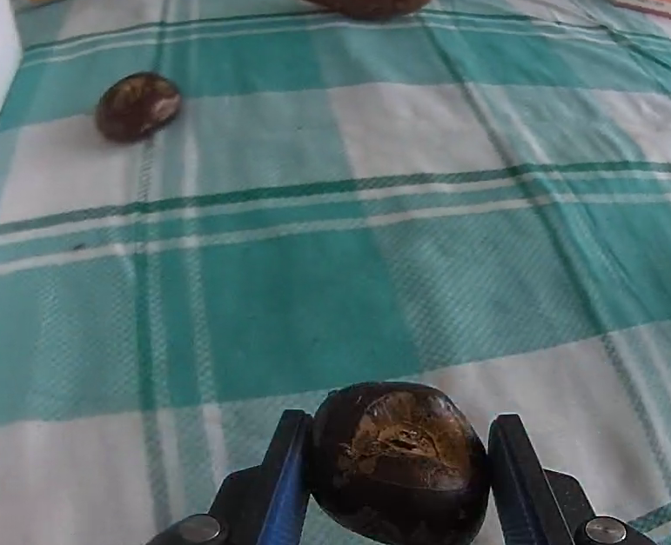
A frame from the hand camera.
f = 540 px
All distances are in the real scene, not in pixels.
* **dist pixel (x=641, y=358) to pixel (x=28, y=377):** 24.6 centimeters
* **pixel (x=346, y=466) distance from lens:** 9.8 centimeters
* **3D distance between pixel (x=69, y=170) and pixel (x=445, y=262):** 18.7 centimeters
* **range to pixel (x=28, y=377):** 17.8 centimeters
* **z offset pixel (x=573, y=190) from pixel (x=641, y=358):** 5.5 centimeters
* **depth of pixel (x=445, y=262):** 21.9 centimeters
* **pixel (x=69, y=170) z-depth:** 24.3 centimeters
